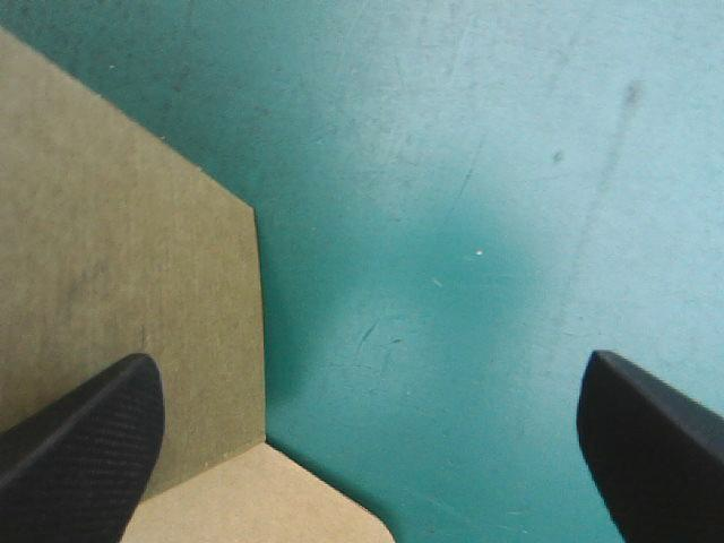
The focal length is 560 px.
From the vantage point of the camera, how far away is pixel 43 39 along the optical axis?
0.26m

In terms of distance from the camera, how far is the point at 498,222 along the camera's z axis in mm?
241

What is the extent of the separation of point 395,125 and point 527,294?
93 millimetres

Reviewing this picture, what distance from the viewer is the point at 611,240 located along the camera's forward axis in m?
0.23

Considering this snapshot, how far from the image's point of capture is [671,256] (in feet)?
0.76

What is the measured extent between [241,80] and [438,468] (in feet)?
0.65

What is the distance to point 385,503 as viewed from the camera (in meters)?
0.26

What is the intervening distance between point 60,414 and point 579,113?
21.3 centimetres

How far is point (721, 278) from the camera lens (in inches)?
9.03

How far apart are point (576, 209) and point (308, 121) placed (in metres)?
0.12

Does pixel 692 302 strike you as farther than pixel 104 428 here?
Yes

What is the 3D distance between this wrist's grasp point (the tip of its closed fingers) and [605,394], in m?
0.05

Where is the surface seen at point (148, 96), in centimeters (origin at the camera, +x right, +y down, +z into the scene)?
(-9.7, -6.8, 25.9)

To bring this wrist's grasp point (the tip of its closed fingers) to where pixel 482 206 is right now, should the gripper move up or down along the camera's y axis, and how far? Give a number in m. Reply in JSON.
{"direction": "up", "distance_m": 0.049}

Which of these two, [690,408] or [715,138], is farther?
[715,138]

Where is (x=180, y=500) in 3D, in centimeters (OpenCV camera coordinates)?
(-8.8, 12.5, 27.6)

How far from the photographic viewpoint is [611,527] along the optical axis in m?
0.25

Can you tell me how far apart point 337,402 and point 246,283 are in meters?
0.07

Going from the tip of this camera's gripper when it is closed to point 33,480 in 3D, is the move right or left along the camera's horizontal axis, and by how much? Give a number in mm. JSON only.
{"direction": "left", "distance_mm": 47}

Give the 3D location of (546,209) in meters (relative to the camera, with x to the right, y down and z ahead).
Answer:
(0.079, -0.015, 0.237)

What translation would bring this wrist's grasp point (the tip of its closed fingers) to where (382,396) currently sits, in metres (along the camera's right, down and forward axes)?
(0.009, 0.037, 0.134)

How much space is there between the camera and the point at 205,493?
0.897 feet

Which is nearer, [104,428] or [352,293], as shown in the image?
[104,428]

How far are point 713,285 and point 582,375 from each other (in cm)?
6.4

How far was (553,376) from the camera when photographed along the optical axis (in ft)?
0.80
